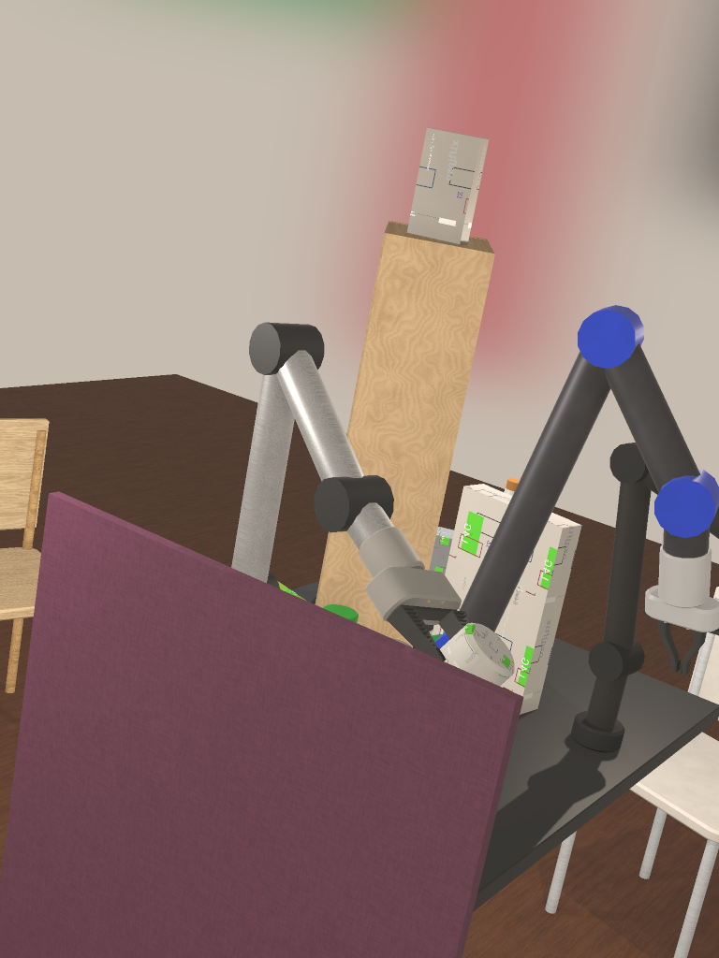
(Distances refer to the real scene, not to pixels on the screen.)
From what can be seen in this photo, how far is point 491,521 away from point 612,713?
14.25 inches

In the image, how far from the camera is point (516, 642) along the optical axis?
212.8cm

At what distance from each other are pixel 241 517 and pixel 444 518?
4.549 metres

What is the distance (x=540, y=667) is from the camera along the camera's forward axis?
2.137 m

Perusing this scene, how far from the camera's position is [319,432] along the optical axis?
6.007 ft

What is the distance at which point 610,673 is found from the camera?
2026 millimetres

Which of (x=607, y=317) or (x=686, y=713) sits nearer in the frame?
(x=607, y=317)

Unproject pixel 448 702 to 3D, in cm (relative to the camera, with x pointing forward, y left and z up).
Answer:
(155.1, -10.6, -26.6)

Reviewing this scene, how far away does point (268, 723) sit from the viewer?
1.717 m

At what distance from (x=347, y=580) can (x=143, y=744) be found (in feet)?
1.654

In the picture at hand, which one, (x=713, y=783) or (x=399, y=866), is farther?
(x=713, y=783)

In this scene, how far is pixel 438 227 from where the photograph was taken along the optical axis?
2118mm

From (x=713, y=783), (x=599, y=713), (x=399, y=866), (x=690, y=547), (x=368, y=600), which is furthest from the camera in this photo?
(x=713, y=783)

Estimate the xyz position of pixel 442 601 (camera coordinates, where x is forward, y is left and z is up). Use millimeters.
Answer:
(1725, -110, -162)

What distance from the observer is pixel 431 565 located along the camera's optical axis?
2.466m

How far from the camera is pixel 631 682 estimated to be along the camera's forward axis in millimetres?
2361

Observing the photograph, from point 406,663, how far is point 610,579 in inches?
22.26
